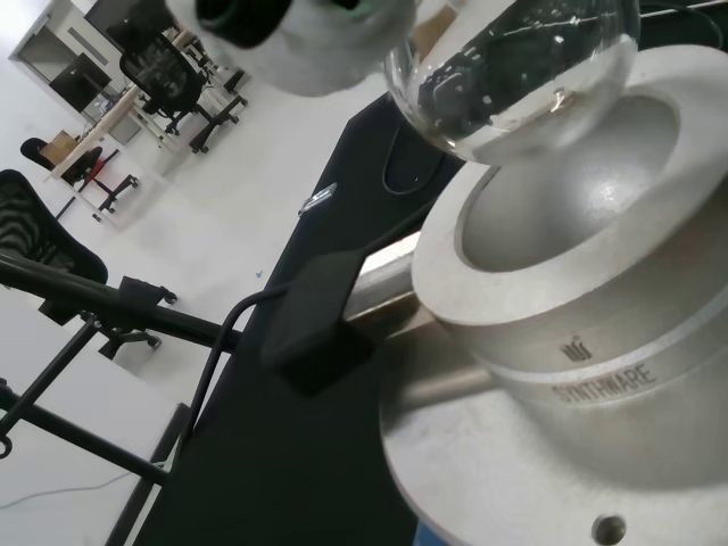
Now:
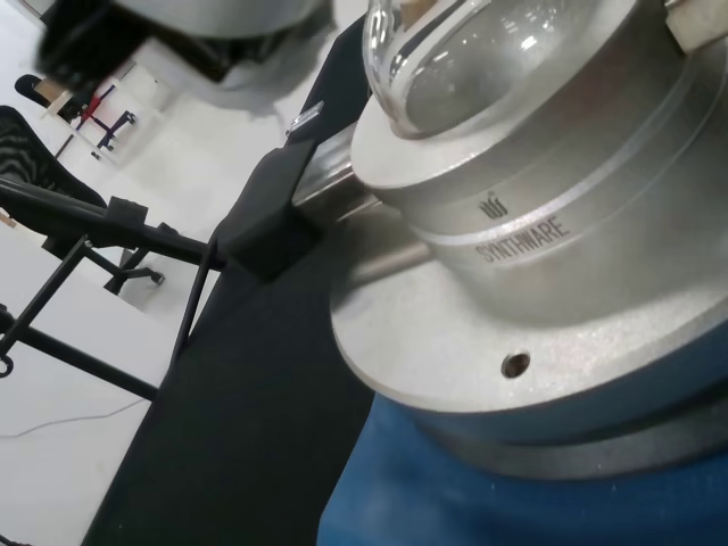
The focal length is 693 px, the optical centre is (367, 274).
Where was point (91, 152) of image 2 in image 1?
[92, 215]
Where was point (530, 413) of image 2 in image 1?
out of view
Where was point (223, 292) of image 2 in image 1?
[232, 374]
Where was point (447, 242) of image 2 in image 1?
[519, 378]
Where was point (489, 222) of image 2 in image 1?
[570, 364]
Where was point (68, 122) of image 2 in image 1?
[71, 184]
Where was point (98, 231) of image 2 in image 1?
[108, 311]
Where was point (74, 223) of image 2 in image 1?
[83, 301]
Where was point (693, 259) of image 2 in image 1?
out of view
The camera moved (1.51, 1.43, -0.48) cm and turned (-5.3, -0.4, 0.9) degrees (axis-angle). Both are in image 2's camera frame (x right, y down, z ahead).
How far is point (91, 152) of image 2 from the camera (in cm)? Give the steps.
In image 1: (92, 215)
Lens distortion: small
Without the rotation = (92, 215) rotated by (5.3, 0.4, -0.9) degrees = (93, 154)
Parallax in x = 93 − 91 = 2 px, too small to triangulate
Depth by eye ≈ 533.5 cm
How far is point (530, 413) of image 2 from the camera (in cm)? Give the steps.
In image 1: out of view, so can't triangulate
Depth by eye ≈ 12.0 cm
